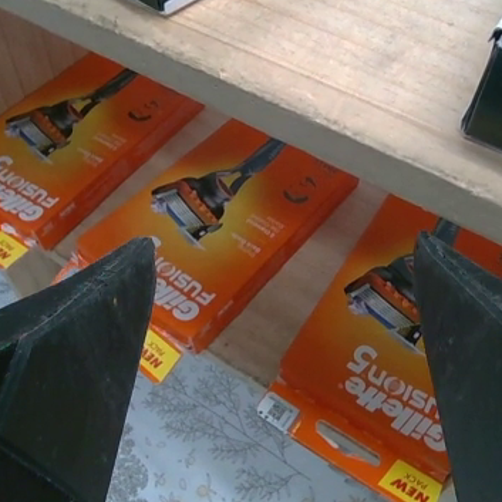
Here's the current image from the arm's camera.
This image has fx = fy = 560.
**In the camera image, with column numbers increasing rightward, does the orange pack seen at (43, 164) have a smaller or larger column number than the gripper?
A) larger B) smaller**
B)

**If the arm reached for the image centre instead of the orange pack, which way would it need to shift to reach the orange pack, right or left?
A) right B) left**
B)

